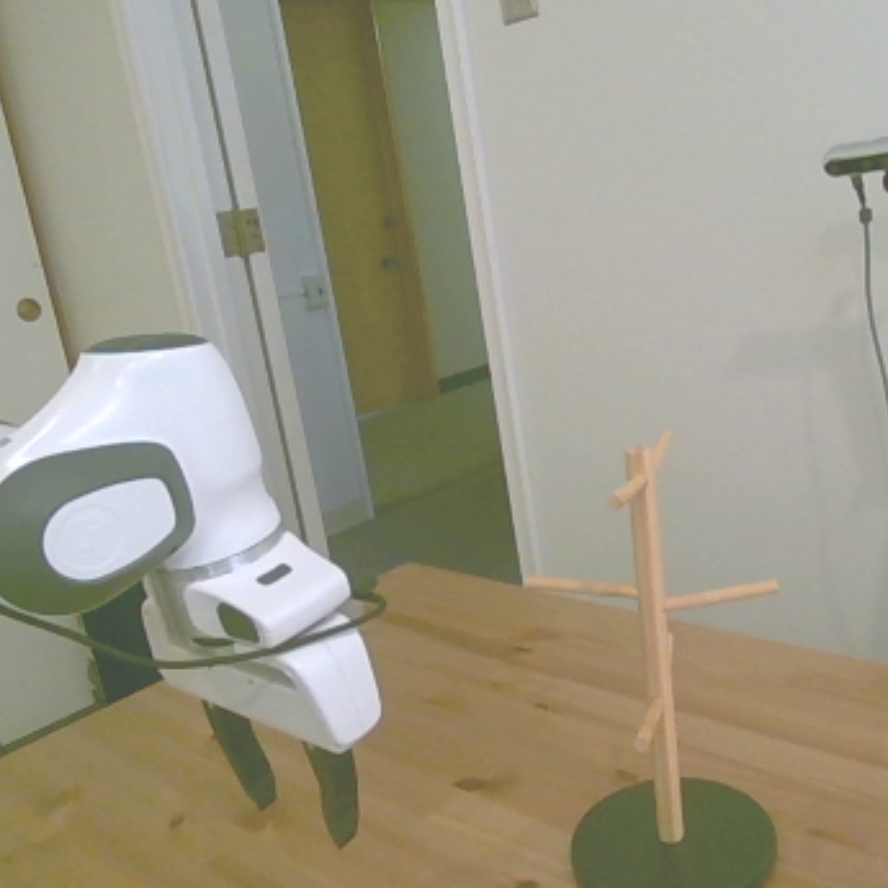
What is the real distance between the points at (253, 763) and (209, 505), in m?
0.23
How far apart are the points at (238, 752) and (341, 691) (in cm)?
16.1
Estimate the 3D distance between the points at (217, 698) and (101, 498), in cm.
21.0
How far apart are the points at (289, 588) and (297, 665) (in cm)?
4.5
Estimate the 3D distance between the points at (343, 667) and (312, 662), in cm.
2.1
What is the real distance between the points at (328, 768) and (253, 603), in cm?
13.2
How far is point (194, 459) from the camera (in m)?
0.58
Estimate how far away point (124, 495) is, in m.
0.53
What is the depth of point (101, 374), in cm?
55.6
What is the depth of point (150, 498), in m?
0.54
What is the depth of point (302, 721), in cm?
61.8
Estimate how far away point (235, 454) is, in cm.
59.5
